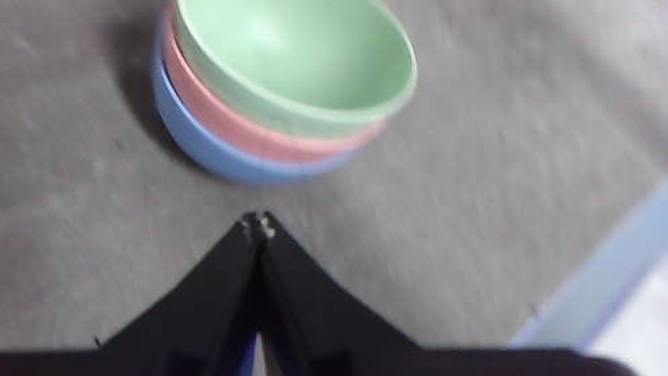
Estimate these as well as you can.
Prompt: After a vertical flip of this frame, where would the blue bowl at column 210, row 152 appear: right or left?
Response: Left

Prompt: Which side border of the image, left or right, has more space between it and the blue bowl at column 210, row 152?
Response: Right

